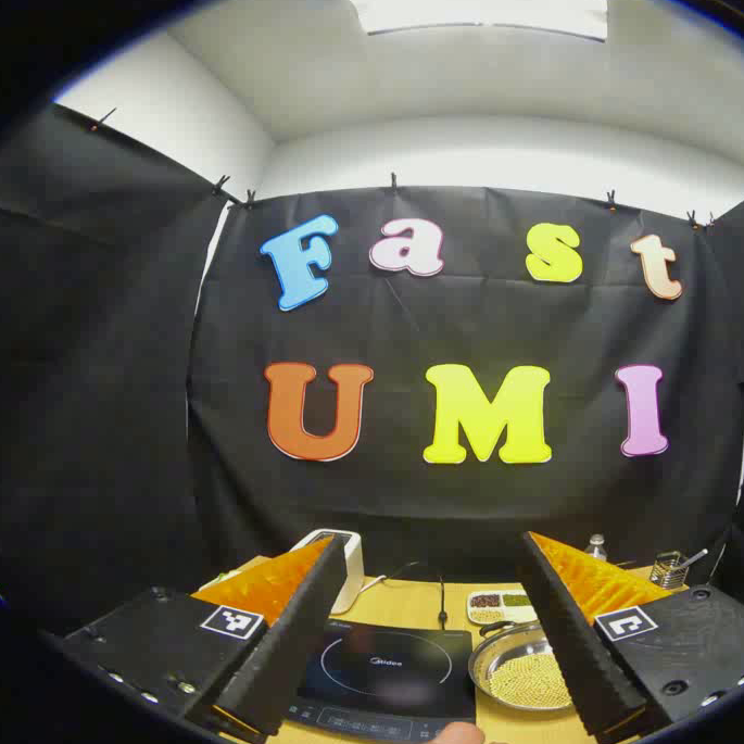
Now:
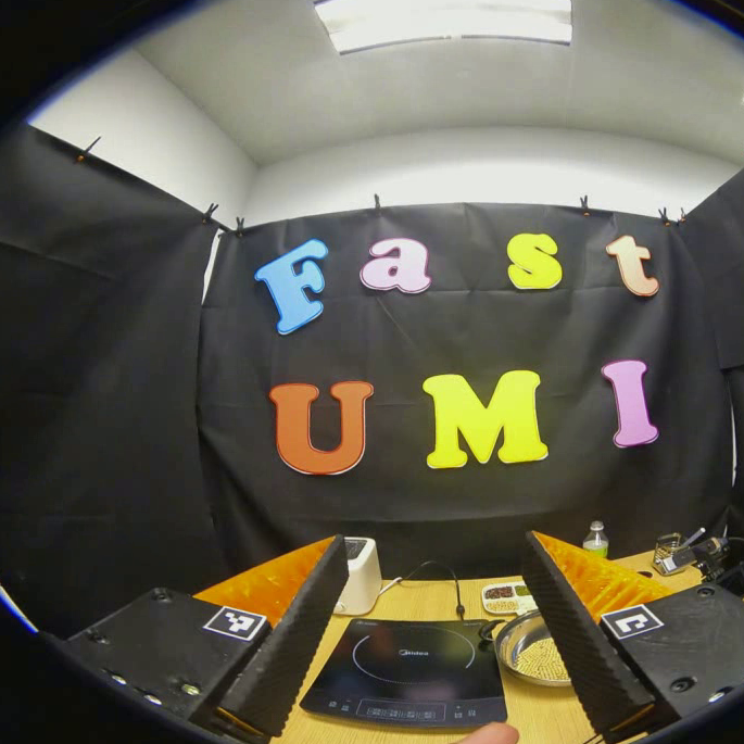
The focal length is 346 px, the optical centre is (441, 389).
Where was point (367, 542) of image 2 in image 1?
[353, 536]
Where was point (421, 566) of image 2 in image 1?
[408, 566]
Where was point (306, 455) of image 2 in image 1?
[298, 439]
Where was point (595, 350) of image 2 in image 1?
[610, 351]
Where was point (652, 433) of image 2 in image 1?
[661, 444]
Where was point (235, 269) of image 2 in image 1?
[241, 242]
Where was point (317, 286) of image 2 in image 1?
[324, 262]
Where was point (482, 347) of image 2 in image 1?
[492, 338]
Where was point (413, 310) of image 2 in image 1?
[422, 293]
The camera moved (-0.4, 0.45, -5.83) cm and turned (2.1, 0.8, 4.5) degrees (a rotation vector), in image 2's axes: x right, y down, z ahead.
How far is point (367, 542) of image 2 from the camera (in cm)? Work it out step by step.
In image 1: (353, 536)
Lens distortion: too large to triangulate
Depth by eye ≈ 72.4 cm
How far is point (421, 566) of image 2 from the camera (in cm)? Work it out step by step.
In image 1: (408, 566)
Lens distortion: too large to triangulate
Depth by eye ≈ 83.6 cm
